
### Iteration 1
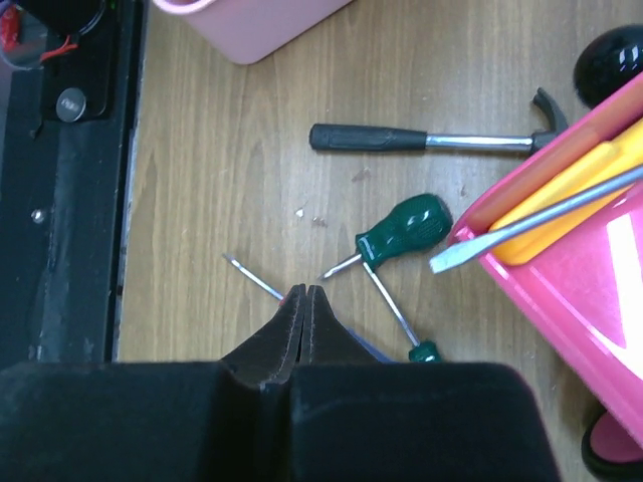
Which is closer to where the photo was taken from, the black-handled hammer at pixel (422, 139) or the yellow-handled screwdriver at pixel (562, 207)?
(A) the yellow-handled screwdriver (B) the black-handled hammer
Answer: (A) the yellow-handled screwdriver

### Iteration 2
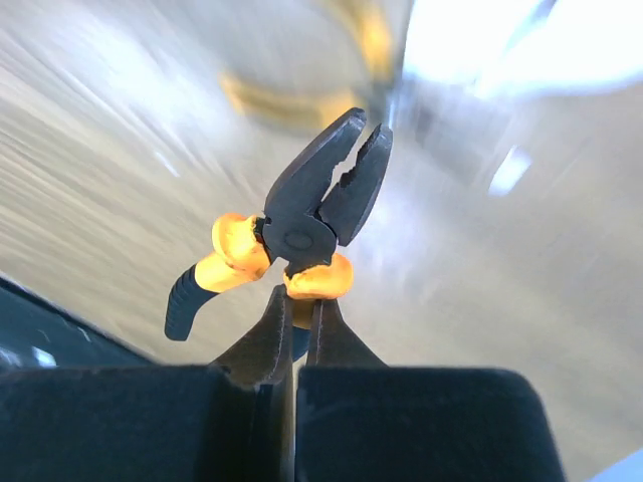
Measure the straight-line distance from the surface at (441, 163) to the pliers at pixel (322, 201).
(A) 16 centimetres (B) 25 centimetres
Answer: (A) 16 centimetres
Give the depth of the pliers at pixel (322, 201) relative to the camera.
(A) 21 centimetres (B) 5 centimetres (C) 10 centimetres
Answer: (C) 10 centimetres
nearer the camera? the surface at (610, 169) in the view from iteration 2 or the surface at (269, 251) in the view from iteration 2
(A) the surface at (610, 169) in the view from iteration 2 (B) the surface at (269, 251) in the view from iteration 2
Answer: (B) the surface at (269, 251) in the view from iteration 2
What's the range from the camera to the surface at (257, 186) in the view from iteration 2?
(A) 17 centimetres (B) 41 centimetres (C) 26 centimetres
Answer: (C) 26 centimetres
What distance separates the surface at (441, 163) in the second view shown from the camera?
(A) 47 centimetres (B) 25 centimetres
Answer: (B) 25 centimetres
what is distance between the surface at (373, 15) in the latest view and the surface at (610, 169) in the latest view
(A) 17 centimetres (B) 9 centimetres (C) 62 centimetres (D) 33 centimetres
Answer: (A) 17 centimetres
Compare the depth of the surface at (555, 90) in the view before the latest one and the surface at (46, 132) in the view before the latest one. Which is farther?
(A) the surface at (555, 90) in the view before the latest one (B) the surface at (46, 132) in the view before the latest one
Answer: (B) the surface at (46, 132) in the view before the latest one
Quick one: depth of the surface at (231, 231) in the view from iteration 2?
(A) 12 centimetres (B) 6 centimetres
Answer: (A) 12 centimetres
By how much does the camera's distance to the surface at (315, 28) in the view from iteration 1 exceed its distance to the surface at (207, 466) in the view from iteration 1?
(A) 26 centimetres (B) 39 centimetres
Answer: (A) 26 centimetres
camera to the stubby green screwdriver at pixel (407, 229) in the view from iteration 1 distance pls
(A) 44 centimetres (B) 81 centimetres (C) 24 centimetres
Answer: (C) 24 centimetres
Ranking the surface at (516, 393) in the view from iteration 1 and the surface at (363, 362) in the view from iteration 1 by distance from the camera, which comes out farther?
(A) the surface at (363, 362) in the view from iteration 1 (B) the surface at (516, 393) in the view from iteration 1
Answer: (A) the surface at (363, 362) in the view from iteration 1
